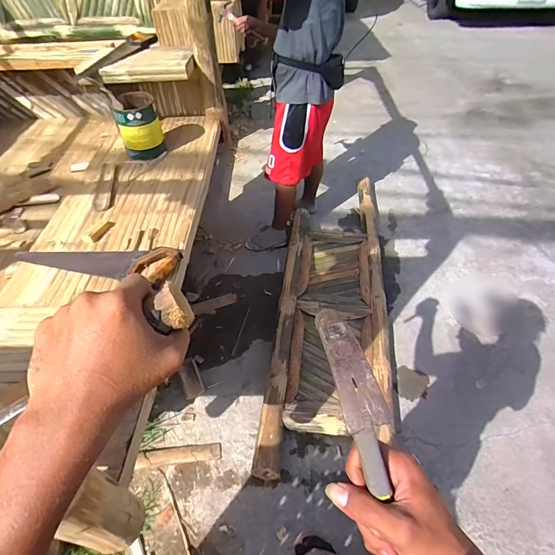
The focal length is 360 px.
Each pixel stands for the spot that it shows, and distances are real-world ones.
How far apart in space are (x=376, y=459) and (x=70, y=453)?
8.88 inches

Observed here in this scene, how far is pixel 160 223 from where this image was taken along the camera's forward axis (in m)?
1.16

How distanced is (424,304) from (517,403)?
57.7 centimetres

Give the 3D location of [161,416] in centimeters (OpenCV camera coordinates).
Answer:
(-48.2, 57.9, 149.1)

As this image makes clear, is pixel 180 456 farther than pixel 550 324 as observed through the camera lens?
No

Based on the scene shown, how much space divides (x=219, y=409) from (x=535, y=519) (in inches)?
47.05

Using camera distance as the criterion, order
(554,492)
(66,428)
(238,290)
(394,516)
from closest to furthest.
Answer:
(66,428)
(394,516)
(554,492)
(238,290)

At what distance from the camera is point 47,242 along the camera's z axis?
44.92 inches

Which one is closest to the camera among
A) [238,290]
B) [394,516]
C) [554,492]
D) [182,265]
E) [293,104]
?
[394,516]

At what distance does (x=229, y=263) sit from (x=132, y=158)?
83.7cm

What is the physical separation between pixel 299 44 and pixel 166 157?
2.424 feet

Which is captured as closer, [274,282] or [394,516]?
[394,516]

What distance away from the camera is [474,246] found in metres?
2.14

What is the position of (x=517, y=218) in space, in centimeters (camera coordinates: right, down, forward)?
(162.3, -39.6, 242.3)

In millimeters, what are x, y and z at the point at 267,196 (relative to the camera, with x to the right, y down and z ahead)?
(-69, -543, 2396)

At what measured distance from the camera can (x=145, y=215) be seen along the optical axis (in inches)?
47.19

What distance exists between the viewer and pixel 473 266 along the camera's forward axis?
2044 millimetres

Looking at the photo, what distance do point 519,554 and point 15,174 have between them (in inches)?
122.79

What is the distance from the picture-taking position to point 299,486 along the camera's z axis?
4.264 feet

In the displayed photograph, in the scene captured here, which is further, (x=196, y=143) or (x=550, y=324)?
(x=550, y=324)

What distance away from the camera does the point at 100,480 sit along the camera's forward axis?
55.7cm

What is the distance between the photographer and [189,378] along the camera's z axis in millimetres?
1584

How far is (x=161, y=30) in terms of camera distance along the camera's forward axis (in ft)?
7.48
